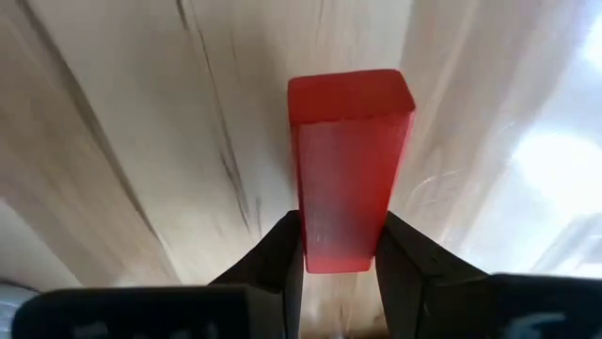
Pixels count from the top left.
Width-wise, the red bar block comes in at 2.3 cm.
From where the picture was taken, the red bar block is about 6.0 cm away.
